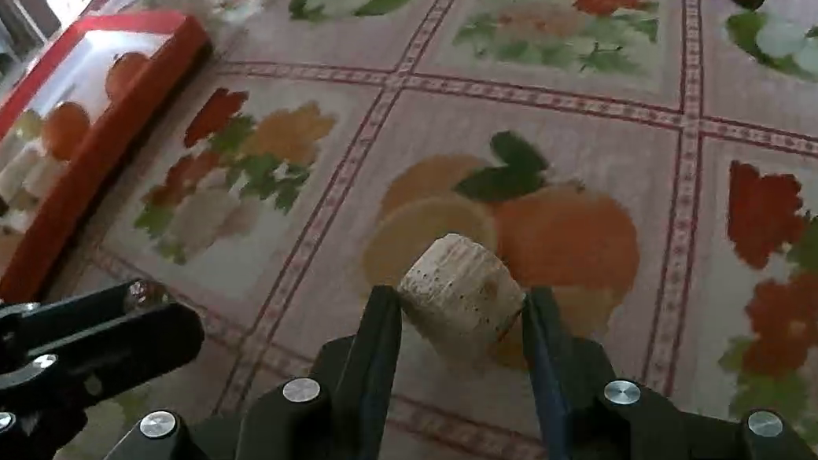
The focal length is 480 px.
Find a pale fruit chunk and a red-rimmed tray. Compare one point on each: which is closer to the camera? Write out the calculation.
Pale fruit chunk: at (461, 295), depth ≈ 10.8 cm
Red-rimmed tray: at (173, 39), depth ≈ 22.2 cm
Comparison: 10.8 < 22.2
Closer: pale fruit chunk
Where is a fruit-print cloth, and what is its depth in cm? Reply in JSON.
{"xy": [544, 82], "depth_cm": 18.9}
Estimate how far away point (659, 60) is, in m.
0.185
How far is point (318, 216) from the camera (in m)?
0.171
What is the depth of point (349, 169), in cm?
18.1
